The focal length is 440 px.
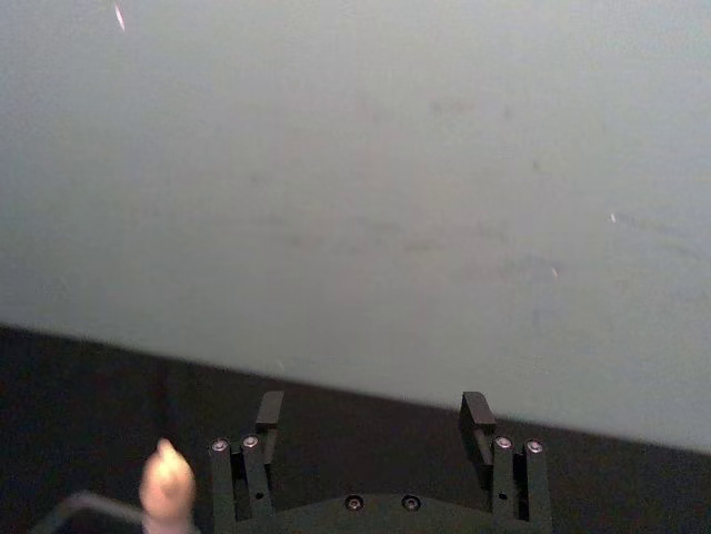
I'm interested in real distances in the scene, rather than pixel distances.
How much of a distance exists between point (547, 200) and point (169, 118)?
353 mm

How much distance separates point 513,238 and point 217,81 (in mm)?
299

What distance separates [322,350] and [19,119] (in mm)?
409

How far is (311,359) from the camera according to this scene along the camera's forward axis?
1.556ft

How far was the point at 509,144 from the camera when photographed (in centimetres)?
35.0

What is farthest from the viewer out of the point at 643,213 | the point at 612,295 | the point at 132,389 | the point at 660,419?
the point at 132,389

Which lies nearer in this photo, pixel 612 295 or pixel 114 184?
pixel 612 295

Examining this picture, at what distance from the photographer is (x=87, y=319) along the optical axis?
0.542 m

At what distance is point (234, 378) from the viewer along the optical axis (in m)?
0.471

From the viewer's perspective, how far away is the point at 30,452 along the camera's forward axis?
37.1cm

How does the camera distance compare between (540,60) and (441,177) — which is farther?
(441,177)

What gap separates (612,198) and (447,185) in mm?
130

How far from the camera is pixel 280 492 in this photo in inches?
13.50

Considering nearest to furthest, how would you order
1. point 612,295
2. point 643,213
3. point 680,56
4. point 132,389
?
point 680,56 → point 643,213 → point 612,295 → point 132,389

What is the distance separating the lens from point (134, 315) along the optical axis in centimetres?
51.8

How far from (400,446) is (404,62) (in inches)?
12.78

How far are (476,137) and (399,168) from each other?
0.222ft

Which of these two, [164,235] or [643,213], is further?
[164,235]

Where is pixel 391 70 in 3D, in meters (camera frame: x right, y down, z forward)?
(0.031, -0.160, 0.354)

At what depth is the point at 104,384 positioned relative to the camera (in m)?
0.458

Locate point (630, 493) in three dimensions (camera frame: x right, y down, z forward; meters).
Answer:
(0.220, 0.180, 0.344)

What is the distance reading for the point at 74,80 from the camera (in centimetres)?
43.2

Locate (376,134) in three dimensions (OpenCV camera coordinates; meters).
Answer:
(0.020, -0.114, 0.375)
